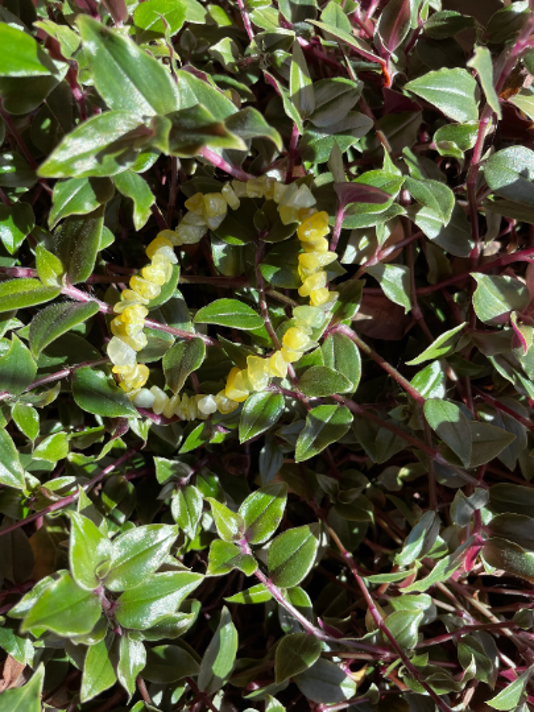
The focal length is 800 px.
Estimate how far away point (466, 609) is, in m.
0.275
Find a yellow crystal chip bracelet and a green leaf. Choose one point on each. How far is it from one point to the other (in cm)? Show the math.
Yellow crystal chip bracelet: at (164, 270), depth ≈ 22.1 cm
Green leaf: at (96, 147), depth ≈ 17.9 cm
Offset in the image plane ≈ 2.5 cm
Depth offset = 22.1 - 17.9 = 4.2 cm
Straight-line distance = √(offset in the image plane² + depth offset²) = √(2.5² + 4.2²) = 4.9 cm
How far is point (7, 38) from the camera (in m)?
0.180
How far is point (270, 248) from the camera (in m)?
0.243
